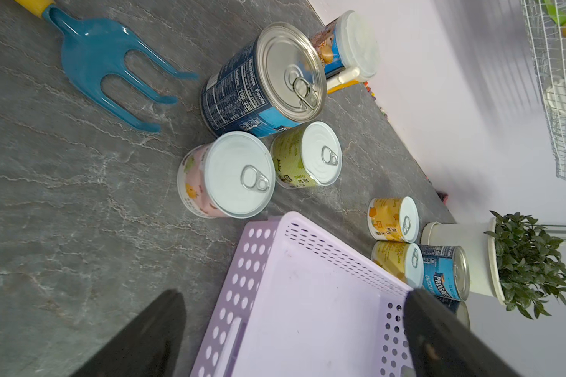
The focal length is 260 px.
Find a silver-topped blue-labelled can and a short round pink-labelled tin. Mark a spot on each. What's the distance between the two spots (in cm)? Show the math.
Silver-topped blue-labelled can: at (265, 93), depth: about 20.7 cm
Short round pink-labelled tin: at (226, 170), depth: about 22.5 cm
Gap across the image: about 6.8 cm
Depth gap = 22.5 - 20.7 = 1.8 cm
Straight-line distance = sqrt(gap across the image^2 + depth gap^2) = sqrt(6.8^2 + 1.8^2) = 7.0 cm
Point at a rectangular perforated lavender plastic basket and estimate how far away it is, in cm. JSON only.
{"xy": [306, 325], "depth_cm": 33.3}
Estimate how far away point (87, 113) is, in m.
0.217
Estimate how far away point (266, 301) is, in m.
0.300
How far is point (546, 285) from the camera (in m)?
0.516
